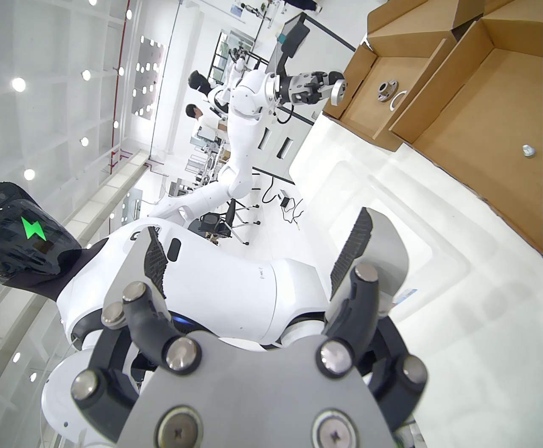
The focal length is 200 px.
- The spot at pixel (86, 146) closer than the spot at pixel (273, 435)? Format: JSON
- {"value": false}
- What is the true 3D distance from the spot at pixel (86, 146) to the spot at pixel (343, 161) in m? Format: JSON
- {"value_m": 6.23}
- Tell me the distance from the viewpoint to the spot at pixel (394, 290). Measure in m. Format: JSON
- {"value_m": 0.08}
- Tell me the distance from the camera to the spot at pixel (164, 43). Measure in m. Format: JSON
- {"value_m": 4.64}
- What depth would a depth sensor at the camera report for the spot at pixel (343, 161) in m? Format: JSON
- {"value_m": 0.58}
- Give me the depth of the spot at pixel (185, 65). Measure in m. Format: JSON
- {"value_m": 4.87}
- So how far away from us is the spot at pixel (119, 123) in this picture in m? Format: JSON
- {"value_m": 5.51}
